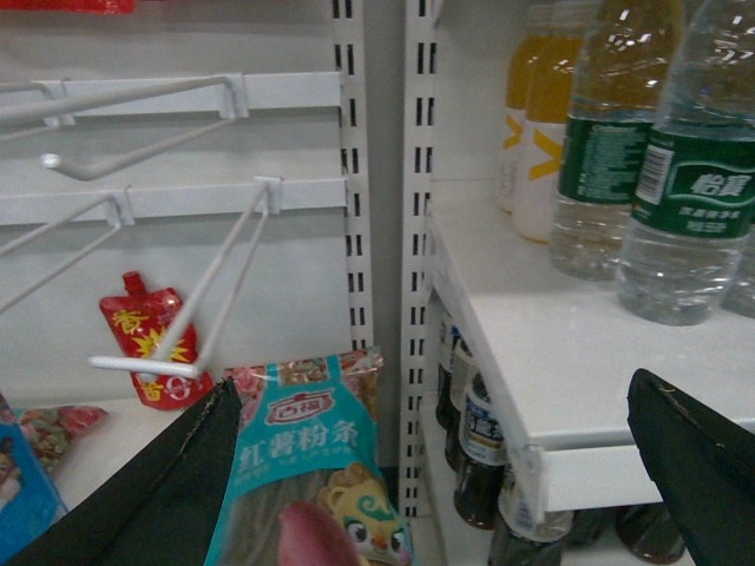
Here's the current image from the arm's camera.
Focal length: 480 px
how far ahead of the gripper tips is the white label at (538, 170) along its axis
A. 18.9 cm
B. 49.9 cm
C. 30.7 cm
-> C
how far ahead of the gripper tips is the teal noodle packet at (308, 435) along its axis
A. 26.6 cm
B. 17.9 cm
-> A
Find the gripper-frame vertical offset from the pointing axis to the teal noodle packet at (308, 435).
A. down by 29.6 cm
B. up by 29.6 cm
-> A
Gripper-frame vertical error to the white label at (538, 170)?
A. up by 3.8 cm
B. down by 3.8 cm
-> B
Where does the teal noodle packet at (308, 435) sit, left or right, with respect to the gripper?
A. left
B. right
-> A
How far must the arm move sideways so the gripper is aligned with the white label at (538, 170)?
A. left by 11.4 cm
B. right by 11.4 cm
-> B
